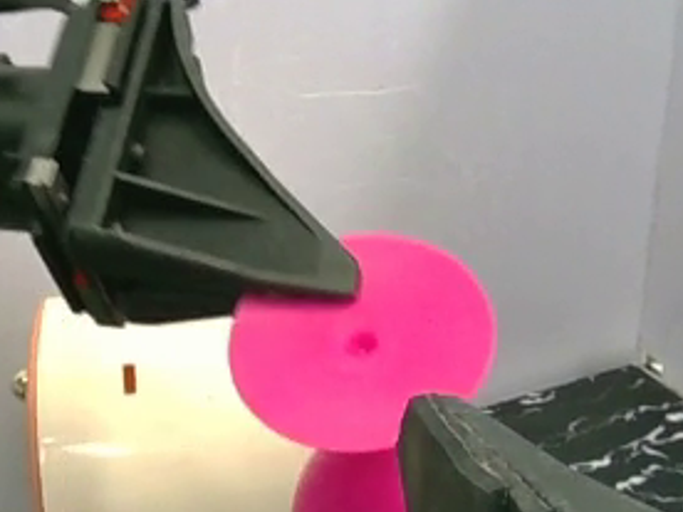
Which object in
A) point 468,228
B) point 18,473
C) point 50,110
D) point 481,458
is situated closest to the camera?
point 481,458

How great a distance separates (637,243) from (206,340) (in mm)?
551

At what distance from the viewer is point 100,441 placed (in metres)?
0.551

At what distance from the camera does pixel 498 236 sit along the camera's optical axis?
0.929 m

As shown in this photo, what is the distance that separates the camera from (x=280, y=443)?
1.879 ft

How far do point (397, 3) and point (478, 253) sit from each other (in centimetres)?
25.2

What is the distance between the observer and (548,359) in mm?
1013

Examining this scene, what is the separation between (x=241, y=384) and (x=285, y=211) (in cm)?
5.9

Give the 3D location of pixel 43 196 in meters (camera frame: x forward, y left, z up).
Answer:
(0.269, 0.084, 0.017)

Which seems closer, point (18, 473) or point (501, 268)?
point (18, 473)

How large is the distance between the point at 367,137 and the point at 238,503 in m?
0.368

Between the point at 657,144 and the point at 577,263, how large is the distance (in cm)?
13.2

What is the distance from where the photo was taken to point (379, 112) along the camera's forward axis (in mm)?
827

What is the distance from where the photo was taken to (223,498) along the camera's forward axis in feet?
1.858

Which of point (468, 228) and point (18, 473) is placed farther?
point (468, 228)

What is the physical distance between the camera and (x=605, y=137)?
36.79 inches

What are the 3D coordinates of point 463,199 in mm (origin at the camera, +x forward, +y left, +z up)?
(896, -107, 50)

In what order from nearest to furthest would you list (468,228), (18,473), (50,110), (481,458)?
(481,458)
(50,110)
(18,473)
(468,228)

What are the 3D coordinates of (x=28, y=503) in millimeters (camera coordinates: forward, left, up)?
(826, 276, -219)

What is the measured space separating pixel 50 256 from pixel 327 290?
0.084 m

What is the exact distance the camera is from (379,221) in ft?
2.848

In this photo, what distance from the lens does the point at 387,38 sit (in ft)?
2.635
